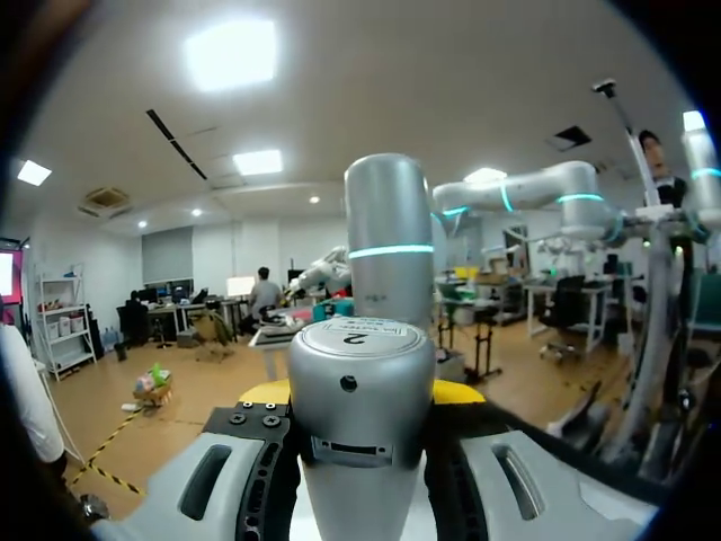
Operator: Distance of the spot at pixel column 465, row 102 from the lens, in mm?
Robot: approximately 1666 millimetres
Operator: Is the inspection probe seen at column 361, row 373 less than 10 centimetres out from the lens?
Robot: yes
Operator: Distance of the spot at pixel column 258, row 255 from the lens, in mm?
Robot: approximately 4374 millimetres
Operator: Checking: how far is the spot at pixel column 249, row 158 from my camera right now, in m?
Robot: approximately 2.440 metres
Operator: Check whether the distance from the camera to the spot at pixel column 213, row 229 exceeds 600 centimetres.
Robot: no
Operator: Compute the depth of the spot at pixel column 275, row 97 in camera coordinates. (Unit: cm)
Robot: approximately 149.8 centimetres
